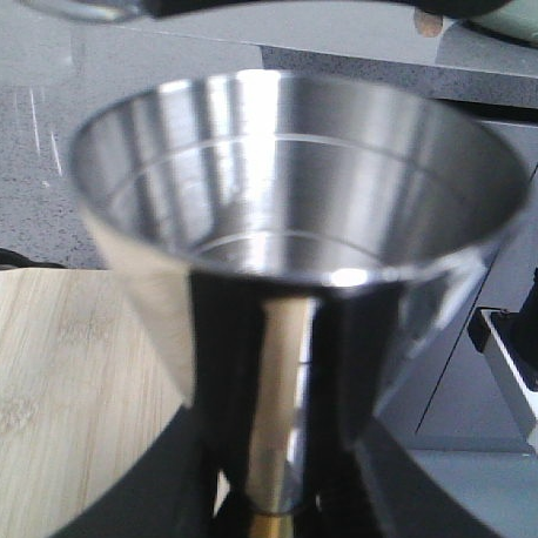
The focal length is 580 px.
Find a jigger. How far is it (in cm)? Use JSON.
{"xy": [291, 223], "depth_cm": 12.8}
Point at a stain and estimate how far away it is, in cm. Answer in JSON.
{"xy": [1, 416], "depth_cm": 20.4}
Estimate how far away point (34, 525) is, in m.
0.17
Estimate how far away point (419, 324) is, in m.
0.07
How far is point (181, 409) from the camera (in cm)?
9.7
